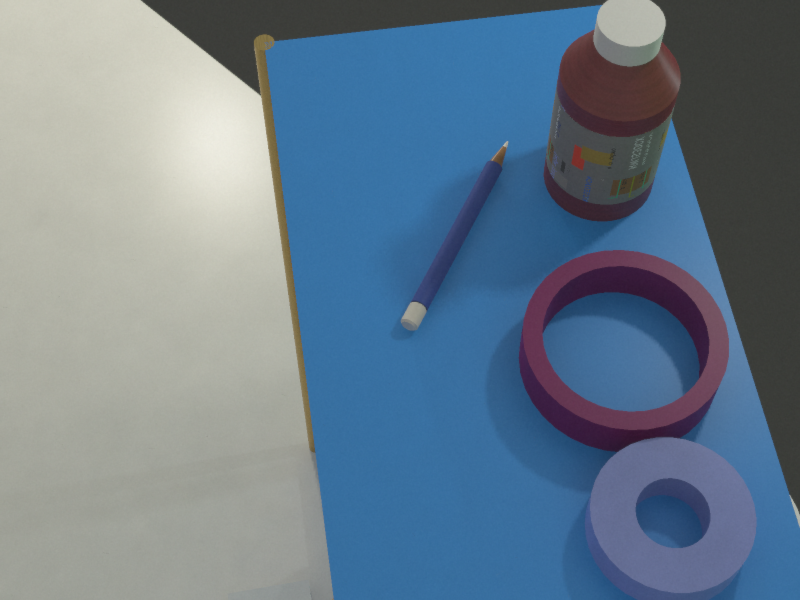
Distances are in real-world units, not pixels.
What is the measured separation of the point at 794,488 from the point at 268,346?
104.4 cm

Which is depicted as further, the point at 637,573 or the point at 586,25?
the point at 586,25

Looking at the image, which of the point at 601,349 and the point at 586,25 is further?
the point at 586,25

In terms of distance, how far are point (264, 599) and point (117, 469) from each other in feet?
0.603

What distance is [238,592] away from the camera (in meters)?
1.111

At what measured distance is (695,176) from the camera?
227.6 centimetres

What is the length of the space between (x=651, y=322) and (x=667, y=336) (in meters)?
0.010

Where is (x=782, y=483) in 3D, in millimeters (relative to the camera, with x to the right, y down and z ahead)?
(171, 82, 610)

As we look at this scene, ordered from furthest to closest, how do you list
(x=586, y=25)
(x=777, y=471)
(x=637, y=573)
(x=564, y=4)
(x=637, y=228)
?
(x=564, y=4) → (x=586, y=25) → (x=637, y=228) → (x=777, y=471) → (x=637, y=573)

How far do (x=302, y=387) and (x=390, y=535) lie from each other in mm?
498

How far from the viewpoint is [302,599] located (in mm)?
1108

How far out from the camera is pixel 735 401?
0.631 meters

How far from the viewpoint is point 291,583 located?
1.115 metres

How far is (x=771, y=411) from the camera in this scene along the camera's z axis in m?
2.053

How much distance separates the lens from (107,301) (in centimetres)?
127.3

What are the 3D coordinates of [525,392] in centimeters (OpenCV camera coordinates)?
(5.8, 4.3, 63.3)

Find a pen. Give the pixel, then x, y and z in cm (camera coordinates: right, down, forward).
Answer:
[453,242], at (2.6, -2.8, 66.5)

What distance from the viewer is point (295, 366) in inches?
48.73
